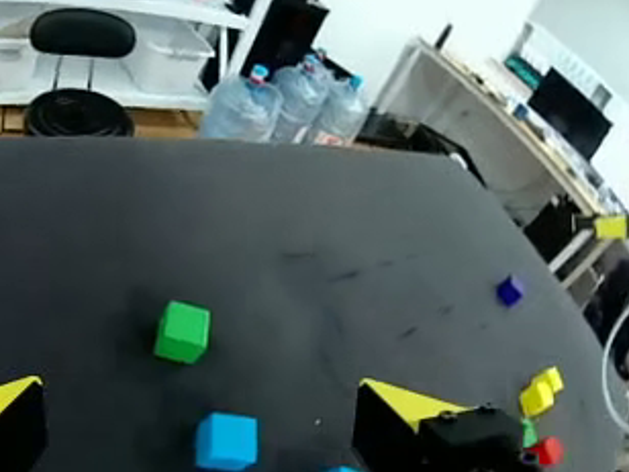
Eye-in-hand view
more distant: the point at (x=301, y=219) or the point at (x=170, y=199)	The point at (x=301, y=219)
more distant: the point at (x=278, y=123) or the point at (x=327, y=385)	The point at (x=278, y=123)
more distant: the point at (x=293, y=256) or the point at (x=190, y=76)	The point at (x=190, y=76)
